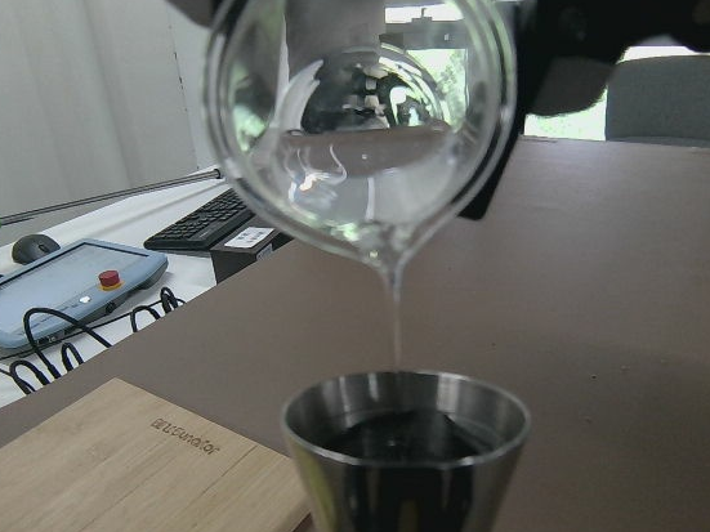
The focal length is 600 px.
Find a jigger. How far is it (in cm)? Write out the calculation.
Position in the image: (424, 513)
Endpoints: (307, 490), (504, 490)
Apparent size = 504 − 307 = 197 px
Physical size ≈ 3.4 cm
Depth = focal length × physical size / apparent size = 600 × 3.4 / 197 = 10.4 cm
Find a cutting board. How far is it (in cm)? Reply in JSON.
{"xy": [129, 504], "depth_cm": 40.3}
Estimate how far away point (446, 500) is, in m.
0.097
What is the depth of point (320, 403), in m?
0.127
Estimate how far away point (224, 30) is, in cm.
9.0
